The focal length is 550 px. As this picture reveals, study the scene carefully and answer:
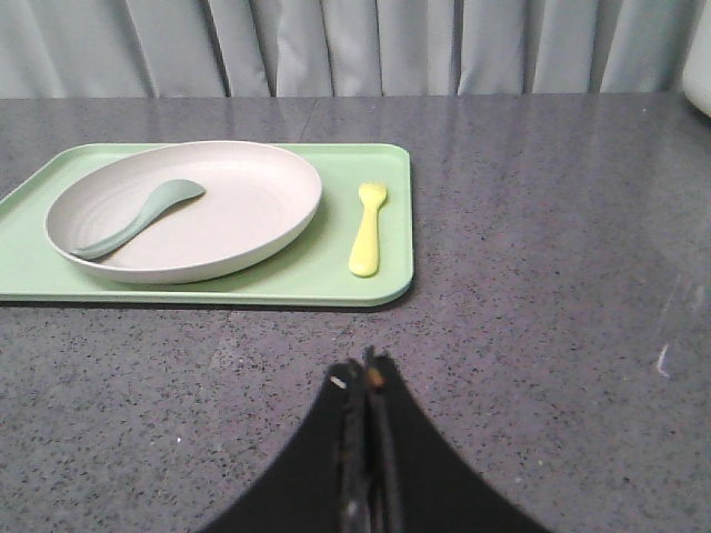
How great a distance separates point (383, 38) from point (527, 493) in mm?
614

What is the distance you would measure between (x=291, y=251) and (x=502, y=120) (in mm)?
361

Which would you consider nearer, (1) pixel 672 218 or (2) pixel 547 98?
(1) pixel 672 218

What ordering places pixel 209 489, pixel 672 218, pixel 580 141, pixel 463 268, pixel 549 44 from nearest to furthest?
pixel 209 489 → pixel 463 268 → pixel 672 218 → pixel 580 141 → pixel 549 44

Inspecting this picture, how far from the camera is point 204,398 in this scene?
322 mm

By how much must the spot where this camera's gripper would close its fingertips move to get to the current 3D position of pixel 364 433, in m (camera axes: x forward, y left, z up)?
(-0.025, 0.001, 0.002)

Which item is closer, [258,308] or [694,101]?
[258,308]

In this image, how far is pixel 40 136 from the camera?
0.678 m

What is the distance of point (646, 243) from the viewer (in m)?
0.437

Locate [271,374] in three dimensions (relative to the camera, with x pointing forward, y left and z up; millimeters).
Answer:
(335, 49, -74)

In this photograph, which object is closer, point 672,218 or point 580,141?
point 672,218

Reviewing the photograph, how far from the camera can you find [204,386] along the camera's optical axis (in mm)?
329

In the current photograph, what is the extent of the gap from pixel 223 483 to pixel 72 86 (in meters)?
0.717

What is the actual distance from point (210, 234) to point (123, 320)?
0.111m

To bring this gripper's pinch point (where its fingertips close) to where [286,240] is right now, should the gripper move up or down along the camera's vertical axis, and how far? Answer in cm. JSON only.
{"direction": "up", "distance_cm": 4.2}

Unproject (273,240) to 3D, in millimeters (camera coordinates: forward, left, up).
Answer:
(402, 58, 10)

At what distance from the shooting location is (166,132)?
0.675 meters

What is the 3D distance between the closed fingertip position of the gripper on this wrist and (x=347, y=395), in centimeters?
2.2

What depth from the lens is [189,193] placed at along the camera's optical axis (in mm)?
507

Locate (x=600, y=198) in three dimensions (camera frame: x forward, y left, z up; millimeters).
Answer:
(501, -226, 50)

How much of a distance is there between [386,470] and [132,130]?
0.696 m

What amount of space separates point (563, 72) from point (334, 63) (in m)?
0.305

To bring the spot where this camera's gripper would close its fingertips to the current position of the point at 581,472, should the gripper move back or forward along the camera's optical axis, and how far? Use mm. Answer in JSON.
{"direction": "forward", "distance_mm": 158}

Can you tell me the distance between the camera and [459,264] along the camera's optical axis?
42.4cm

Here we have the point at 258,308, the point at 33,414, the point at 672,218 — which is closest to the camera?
the point at 33,414

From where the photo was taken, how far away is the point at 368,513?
0.096 meters

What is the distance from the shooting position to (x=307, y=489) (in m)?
0.070
